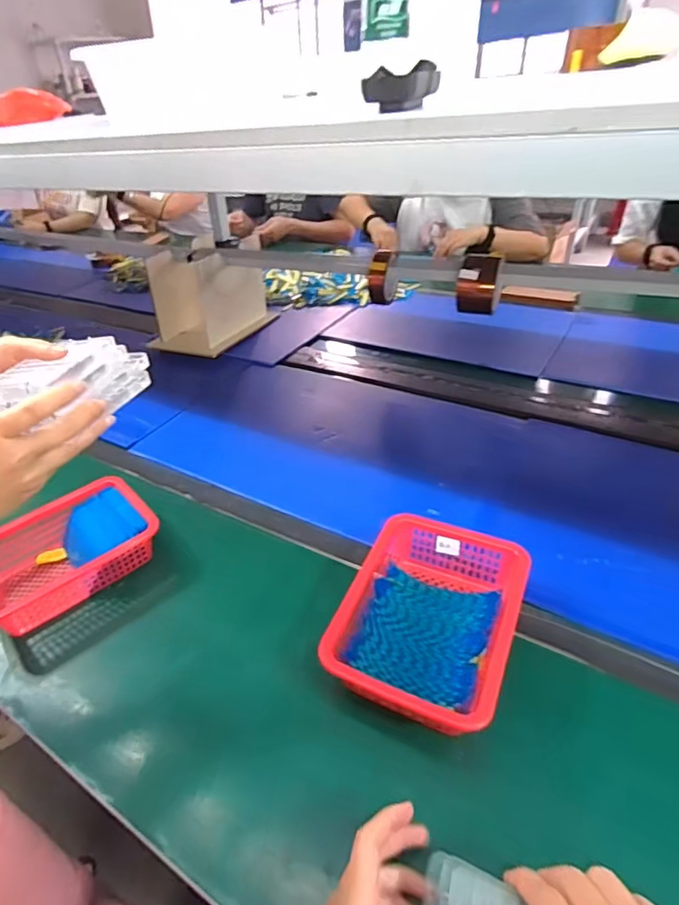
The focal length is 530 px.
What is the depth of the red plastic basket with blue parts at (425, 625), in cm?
55.3
